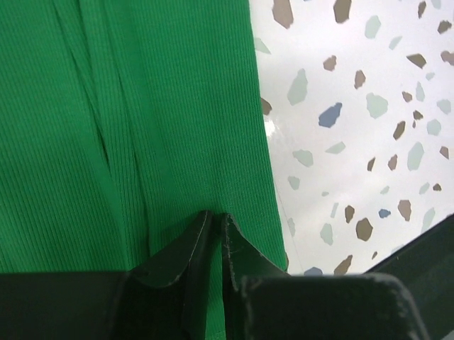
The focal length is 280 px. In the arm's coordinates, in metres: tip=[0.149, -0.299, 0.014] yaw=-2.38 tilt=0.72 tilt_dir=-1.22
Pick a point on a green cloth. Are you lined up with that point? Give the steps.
Green cloth: at (133, 132)
Spot straight below the gripper: (214, 216)
Gap right in the image ≈ -0.039 m
Gap up in the image ≈ 0.046 m
Image right, in the arm's axes = (cos(yaw), sin(yaw)) = (cos(-2.38), sin(-2.38)) = (-0.724, -0.690)
Image up, in the arm's axes = (-sin(yaw), cos(yaw)) = (0.690, -0.724)
Move = gap right × image right + gap up × image up = -0.039 × (-0.724, -0.690) + 0.046 × (0.690, -0.724) = (0.060, -0.006) m
Goal = tip + move = (0.149, -0.299) + (0.060, -0.006) = (0.209, -0.305) m
Length of the move = √(0.060² + (-0.006)²) = 0.060 m
Lined up (within 0.02 m)? 0.060 ≥ 0.02, so no
